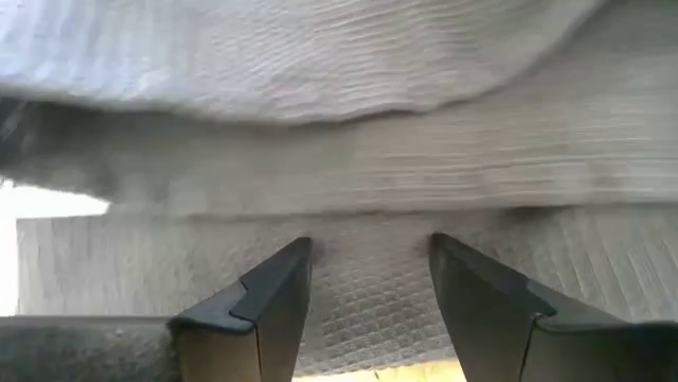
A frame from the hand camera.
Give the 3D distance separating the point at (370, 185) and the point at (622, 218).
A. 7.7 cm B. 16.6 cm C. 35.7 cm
A
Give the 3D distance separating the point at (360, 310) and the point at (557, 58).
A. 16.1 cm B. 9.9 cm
B
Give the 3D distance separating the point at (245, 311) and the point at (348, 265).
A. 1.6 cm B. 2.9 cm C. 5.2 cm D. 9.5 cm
C
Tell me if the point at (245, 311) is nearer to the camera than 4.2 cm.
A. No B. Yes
A
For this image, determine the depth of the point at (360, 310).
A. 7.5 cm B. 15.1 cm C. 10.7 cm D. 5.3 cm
C
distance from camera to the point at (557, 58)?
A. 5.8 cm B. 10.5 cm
B
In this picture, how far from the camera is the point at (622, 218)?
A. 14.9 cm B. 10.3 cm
B
